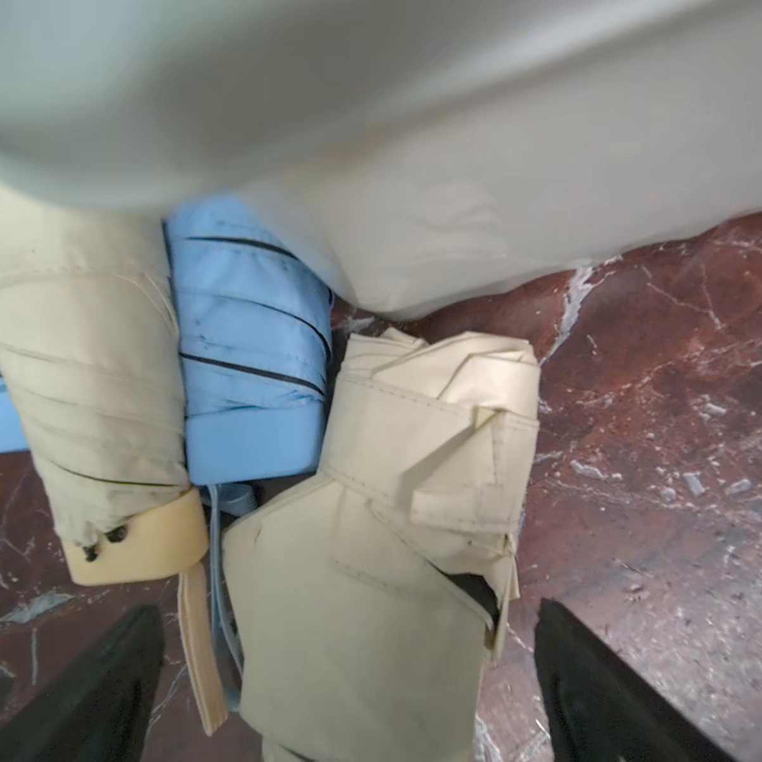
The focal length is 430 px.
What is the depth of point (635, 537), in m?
0.141
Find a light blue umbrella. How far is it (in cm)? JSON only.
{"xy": [249, 356], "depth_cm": 14.8}
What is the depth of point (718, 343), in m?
0.142
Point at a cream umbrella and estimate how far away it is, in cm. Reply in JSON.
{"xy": [367, 561], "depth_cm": 11.7}
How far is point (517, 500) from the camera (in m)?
0.117
